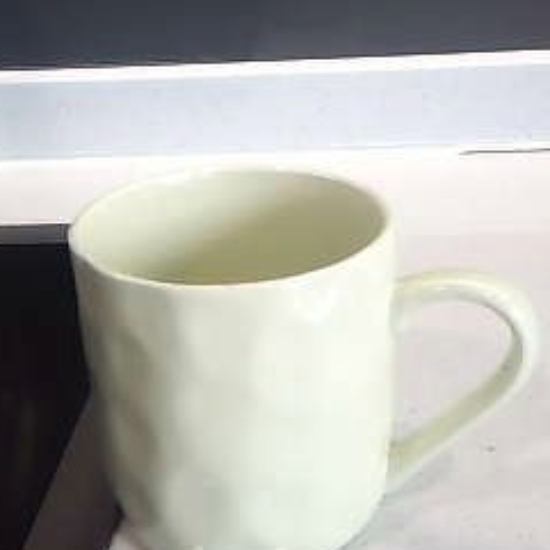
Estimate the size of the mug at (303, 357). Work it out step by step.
Actual size ~ 12.1 cm
Edge pixels: (93, 397), (533, 315)
Apparent size = sqrt((533 - 93)**2 + (397 - 315)**2) = 448 px
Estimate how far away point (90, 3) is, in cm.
61.4
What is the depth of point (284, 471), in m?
0.26
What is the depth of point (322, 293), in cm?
24.4
